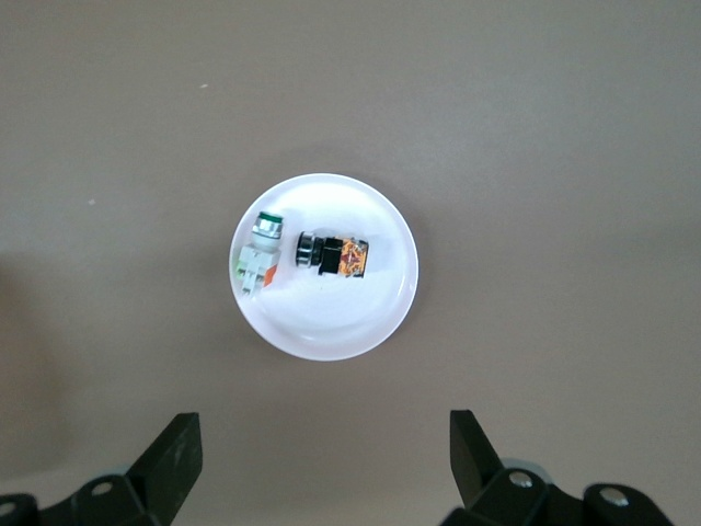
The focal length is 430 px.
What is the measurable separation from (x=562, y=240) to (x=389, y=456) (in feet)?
0.953

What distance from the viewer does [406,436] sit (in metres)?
0.458

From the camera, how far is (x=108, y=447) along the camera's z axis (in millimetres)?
484

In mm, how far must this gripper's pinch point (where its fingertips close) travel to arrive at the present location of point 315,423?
321

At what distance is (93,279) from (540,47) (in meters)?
0.501

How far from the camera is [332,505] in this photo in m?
0.479

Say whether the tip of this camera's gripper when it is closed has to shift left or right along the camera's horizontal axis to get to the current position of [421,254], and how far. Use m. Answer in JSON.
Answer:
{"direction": "right", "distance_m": 0.079}

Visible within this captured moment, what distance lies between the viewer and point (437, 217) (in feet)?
1.364

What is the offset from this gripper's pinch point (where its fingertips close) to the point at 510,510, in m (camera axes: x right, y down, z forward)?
(0.046, -0.006, -0.071)

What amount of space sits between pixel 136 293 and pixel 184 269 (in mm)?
61

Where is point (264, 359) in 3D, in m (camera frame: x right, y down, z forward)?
(-0.094, 0.102, 0.453)

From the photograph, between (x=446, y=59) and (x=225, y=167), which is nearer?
(x=446, y=59)

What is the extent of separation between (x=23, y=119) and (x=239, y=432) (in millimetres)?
394

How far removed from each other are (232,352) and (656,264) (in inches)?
17.22

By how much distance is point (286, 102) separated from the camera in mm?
406

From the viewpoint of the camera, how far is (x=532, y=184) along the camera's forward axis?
404 mm

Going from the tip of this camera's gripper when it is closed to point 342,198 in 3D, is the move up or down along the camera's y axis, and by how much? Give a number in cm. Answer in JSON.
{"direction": "up", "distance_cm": 12.4}

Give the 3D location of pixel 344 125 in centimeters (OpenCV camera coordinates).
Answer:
(-0.8, -13.4, 40.6)

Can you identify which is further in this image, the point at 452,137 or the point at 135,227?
the point at 135,227

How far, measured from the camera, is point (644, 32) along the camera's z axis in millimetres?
375

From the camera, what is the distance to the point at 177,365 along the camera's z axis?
46.0 centimetres

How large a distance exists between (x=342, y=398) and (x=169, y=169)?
297mm

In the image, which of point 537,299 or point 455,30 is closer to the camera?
point 455,30

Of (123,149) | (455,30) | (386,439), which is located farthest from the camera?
(386,439)

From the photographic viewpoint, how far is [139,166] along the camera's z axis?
0.425 meters

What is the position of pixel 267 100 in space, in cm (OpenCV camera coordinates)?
(-8.2, -15.8, 40.7)

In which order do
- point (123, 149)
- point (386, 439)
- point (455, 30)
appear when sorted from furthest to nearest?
point (386, 439) → point (123, 149) → point (455, 30)
